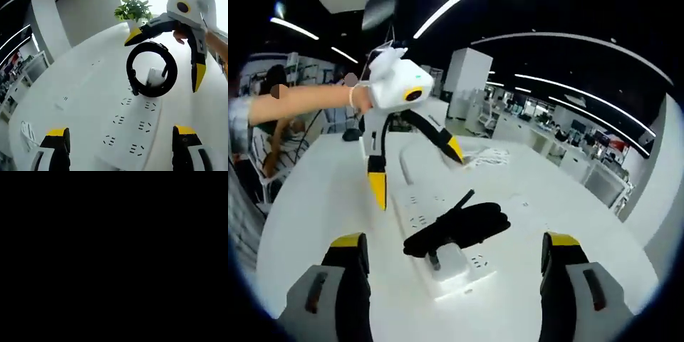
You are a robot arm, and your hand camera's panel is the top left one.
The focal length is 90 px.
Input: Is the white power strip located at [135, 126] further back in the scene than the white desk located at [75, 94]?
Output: Nope
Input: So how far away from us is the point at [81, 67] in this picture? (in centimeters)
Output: 42.1 centimeters
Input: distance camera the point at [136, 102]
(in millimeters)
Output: 215 millimeters
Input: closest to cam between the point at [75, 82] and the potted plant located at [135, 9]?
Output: The point at [75, 82]
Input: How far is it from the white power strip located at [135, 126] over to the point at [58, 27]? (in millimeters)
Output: 2890 millimeters
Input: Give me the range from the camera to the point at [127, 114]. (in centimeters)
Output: 19.8 centimeters
